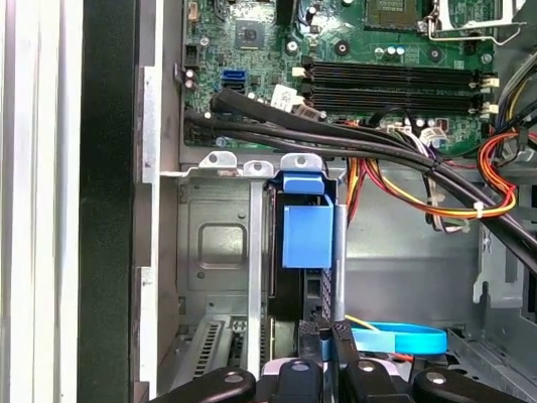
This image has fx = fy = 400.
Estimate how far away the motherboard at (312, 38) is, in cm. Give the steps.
Physical span ~ 24.3 cm
Opposite edges: (185, 34), (492, 44)
Apparent span = sqrt((492 - 185)**2 + (44 - 34)**2) = 307 px
Depth = focal length * physical span / apparent span = 400 * 24.3 / 307 = 31.7 cm
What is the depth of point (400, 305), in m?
0.334
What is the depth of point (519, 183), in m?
0.289
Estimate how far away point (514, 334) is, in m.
0.293
